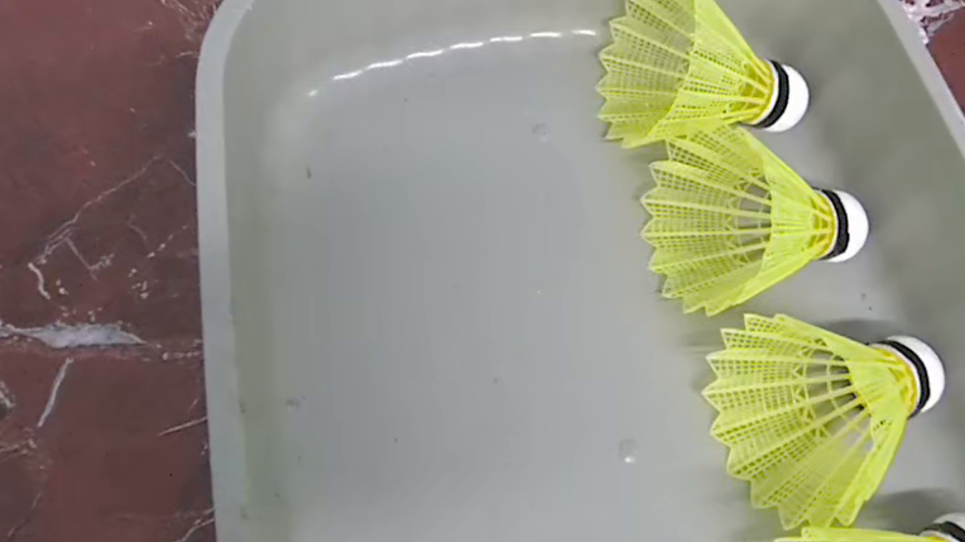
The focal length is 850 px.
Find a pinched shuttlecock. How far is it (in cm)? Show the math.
Pixel: (689, 81)
Edges: (631, 147), (737, 31)
Apparent size = √((737 - 631)² + (147 - 31)²) = 157 px
Real size ≈ 5.6 cm
Distance from the camera = focal length · real size / apparent size = 850 · 5.6 / 157 = 30.3 cm
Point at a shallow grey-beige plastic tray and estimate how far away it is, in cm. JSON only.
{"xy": [494, 538], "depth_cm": 27.5}
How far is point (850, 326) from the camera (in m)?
0.324
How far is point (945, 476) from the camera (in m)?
0.298
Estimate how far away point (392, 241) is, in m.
0.314
